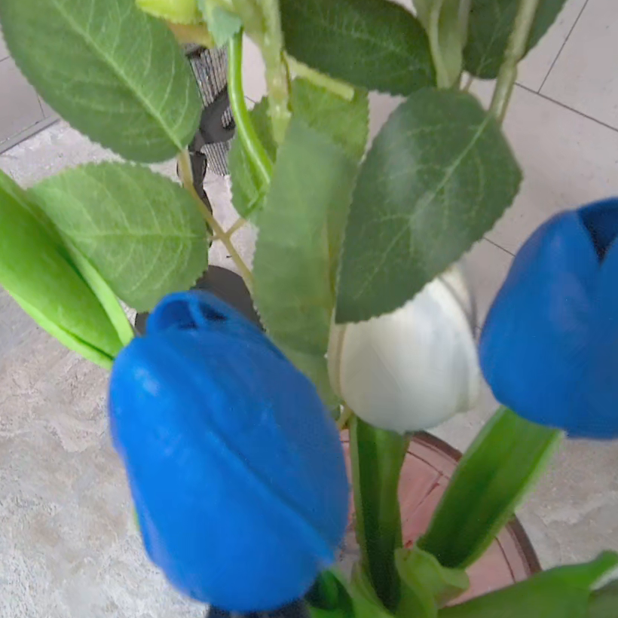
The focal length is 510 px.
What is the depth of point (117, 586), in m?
0.342
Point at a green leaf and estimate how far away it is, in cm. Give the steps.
Position in the image: (101, 58)
Opposite edges: (42, 97), (136, 4)
Size in pixels = √((136 - 42)² + (97 - 4)²) = 132 px
True size ≈ 3.2 cm
Depth = focal length · true size / size in pixels = 510 · 3.2 / 132 = 12.4 cm
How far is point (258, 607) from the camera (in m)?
0.068
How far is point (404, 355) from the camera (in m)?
0.108
